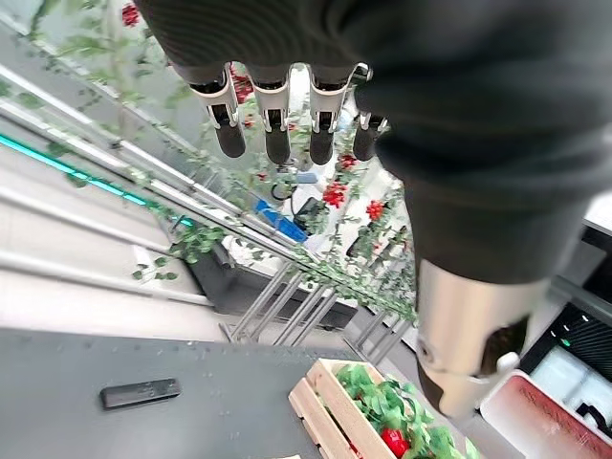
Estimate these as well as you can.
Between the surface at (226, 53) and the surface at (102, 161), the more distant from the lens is the surface at (102, 161).
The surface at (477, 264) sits 66 millimeters from the camera.
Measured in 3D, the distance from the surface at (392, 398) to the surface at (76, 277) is 1375 millimeters.
